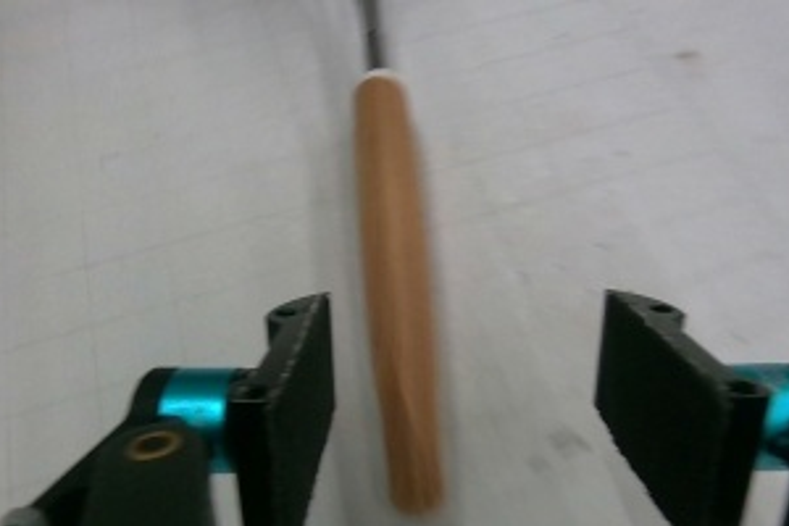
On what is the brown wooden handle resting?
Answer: The brown wooden handle is resting on a pale, flat surface with faint lines.
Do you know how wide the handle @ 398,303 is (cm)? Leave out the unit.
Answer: 1.6
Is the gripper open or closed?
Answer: The gripper is open.
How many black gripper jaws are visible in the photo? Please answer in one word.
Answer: Two
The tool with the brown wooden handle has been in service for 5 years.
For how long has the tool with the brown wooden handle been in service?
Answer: The tool has been in service for 5 years.
